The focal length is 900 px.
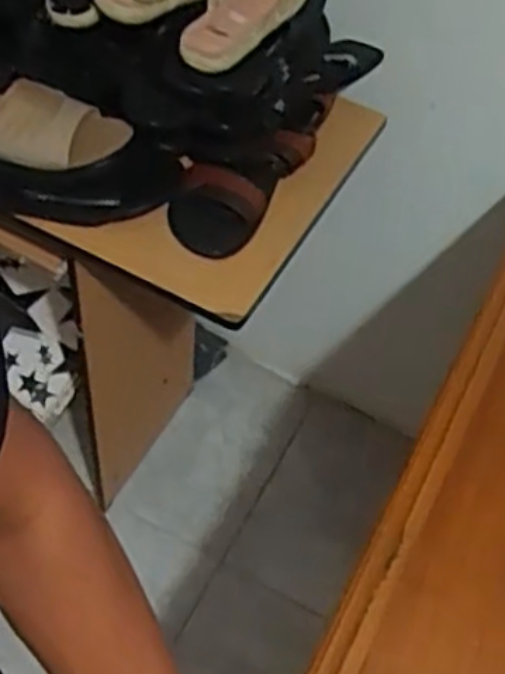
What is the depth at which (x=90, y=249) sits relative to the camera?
99.6 centimetres

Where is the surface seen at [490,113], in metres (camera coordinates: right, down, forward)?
(0.302, -0.284, 1.151)

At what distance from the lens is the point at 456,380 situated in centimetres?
90.0

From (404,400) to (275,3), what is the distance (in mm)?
947

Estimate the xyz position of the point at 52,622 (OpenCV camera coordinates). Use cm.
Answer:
(-10.2, 14.6, 46.0)

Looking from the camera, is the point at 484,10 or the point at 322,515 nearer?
the point at 484,10

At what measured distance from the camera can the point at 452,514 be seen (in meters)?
0.838

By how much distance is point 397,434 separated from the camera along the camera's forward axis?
5.624 ft

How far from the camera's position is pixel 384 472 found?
1482 millimetres

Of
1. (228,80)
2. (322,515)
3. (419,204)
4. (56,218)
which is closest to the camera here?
(228,80)

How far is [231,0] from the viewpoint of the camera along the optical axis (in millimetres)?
941

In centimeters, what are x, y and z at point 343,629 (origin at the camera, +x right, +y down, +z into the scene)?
(7.6, 24.4, 75.7)

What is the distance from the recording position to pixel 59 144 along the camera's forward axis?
0.946 metres

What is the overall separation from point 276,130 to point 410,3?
217 mm

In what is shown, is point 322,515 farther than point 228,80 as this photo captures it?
Yes

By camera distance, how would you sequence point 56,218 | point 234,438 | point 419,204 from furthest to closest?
point 234,438 → point 419,204 → point 56,218

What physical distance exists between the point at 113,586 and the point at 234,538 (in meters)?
1.149

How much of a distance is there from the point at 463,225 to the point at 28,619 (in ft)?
3.234

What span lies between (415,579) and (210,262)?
0.403m

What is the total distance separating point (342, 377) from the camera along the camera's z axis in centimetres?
177.2

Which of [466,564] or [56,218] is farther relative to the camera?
[56,218]

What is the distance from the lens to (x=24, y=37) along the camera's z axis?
3.285 feet

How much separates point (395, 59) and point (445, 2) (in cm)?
11.4
